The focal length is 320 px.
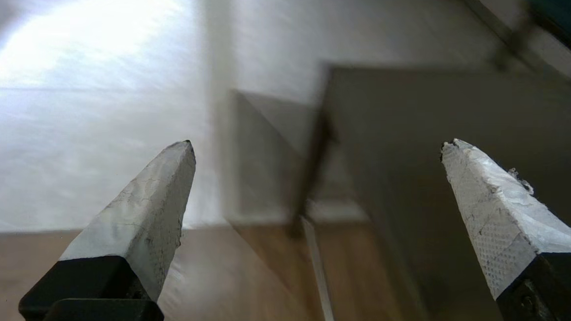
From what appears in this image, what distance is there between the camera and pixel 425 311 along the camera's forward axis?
25.8 centimetres

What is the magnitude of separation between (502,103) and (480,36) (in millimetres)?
1809

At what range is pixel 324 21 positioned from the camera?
71.86 inches

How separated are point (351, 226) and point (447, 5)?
76.14 inches

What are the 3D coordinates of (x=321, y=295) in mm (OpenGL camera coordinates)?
(94, -353, -826)

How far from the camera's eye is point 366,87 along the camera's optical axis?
45.3 cm

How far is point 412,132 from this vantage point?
0.400 metres

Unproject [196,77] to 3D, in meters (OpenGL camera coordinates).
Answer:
(-0.376, 0.355, -1.369)

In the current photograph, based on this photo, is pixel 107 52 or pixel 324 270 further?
pixel 107 52

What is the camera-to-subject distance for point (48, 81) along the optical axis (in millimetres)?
1256

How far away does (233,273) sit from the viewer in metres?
0.842

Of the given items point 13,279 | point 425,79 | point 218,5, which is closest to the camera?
point 425,79

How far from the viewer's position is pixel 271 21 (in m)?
1.761

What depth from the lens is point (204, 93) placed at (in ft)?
4.274

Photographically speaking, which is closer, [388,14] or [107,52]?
[107,52]

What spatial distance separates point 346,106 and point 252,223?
604 mm

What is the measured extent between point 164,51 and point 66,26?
507mm

